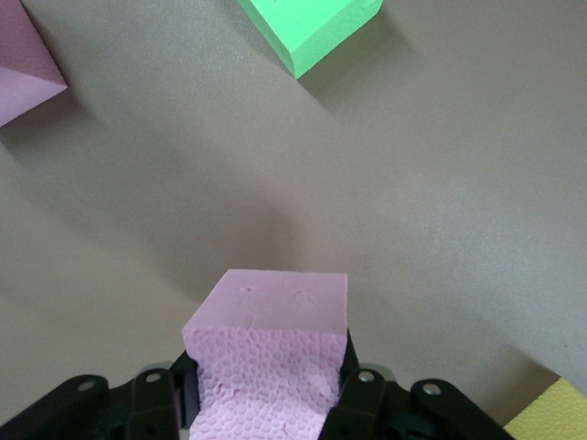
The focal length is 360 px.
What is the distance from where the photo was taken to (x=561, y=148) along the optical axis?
212 mm

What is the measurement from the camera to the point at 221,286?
15.6cm

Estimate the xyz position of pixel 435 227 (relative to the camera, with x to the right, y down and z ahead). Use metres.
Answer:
(0.088, 0.002, 0.226)

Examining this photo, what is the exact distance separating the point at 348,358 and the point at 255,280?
0.06 m

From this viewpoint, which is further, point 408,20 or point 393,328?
point 393,328

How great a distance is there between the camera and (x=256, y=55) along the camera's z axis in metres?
0.21

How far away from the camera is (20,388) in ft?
0.87

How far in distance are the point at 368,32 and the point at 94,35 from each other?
0.542 feet

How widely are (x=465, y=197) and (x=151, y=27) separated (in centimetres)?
21.8

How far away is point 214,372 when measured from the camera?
0.13m

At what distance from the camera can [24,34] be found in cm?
20.4

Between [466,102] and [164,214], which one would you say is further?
[164,214]

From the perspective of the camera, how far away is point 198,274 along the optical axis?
9.47 inches

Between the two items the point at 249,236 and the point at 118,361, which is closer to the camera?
the point at 249,236

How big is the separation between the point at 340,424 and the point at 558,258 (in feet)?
0.69

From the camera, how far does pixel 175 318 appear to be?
0.25 m

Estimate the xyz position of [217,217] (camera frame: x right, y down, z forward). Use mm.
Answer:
(-51, -4, 232)

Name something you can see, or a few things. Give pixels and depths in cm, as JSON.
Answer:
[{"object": "pink block", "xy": [271, 344], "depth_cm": 12.3}]
